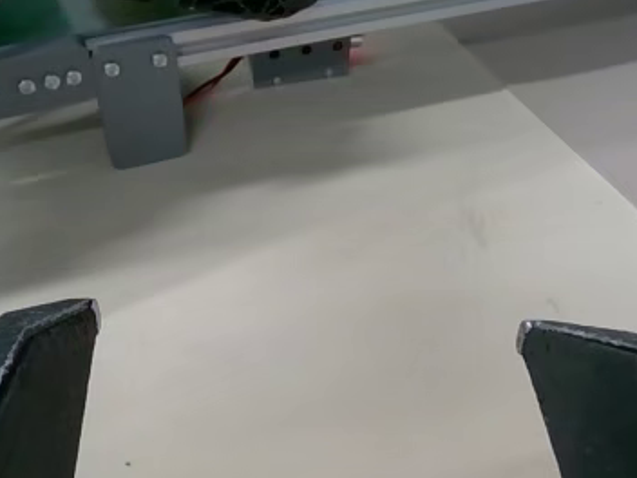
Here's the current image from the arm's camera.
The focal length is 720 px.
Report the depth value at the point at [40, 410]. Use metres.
Roughly 0.073 metres.
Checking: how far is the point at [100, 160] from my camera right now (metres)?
Roughly 0.377 metres.
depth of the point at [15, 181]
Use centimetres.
Roughly 36.1 centimetres.
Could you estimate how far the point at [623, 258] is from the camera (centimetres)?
Roughly 33.2 centimetres.
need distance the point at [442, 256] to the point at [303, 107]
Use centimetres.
Roughly 13.8 centimetres.
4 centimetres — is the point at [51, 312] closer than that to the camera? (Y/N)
N.
